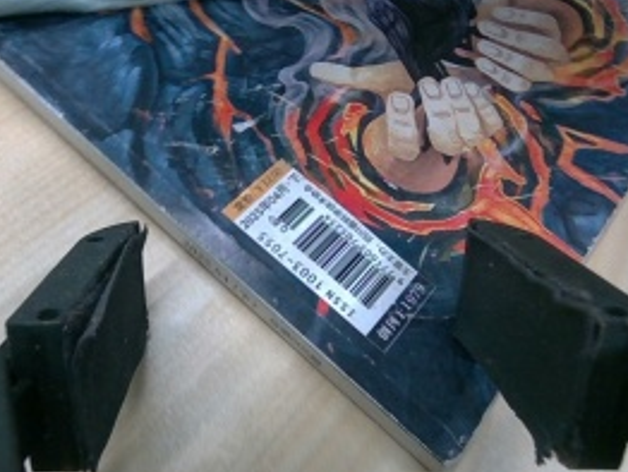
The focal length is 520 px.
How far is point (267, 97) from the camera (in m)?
0.134
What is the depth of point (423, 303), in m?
0.110
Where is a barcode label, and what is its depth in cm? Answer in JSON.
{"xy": [329, 247], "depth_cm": 11.6}
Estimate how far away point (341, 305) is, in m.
0.110
